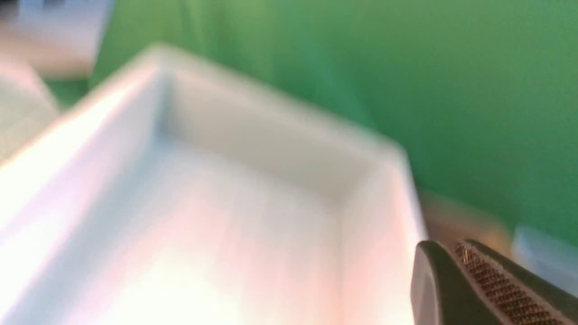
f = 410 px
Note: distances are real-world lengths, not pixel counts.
1. How far does pixel (529, 194) sit from pixel (449, 40)? Tell me briefly.
Taking depth into account, pixel (449, 40) and pixel (529, 194) are 29.2cm apart.
2. Compare the depth of pixel (307, 68) and pixel (124, 210); which is closer to the camera? Use a full sentence.
Looking at pixel (307, 68) and pixel (124, 210), the camera sits closer to pixel (124, 210).
3. Given pixel (449, 40) and pixel (529, 194), return the one closer to the camera. Use a full sentence.
Between pixel (529, 194) and pixel (449, 40), the nearer to the camera turns out to be pixel (449, 40).
4. For this image, determine the depth of pixel (556, 19). Use a full sentence.
Seen from the camera, pixel (556, 19) lies at a depth of 47.0cm.
5. please estimate depth for pixel (324, 86)
Tell me briefly.
From the lens, pixel (324, 86) is about 57.0cm away.
6. Could you estimate how far pixel (302, 206) is from the camera? Tell me briefly.
Pixel (302, 206) appears at a camera distance of 57.0cm.
